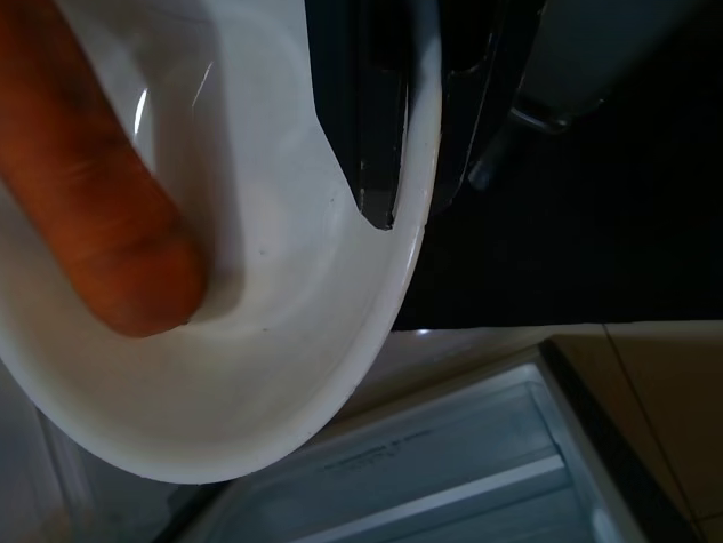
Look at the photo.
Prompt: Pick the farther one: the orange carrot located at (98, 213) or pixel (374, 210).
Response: The orange carrot located at (98, 213)

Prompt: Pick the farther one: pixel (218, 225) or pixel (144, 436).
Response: Pixel (218, 225)

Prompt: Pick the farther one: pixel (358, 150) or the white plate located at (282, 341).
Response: The white plate located at (282, 341)

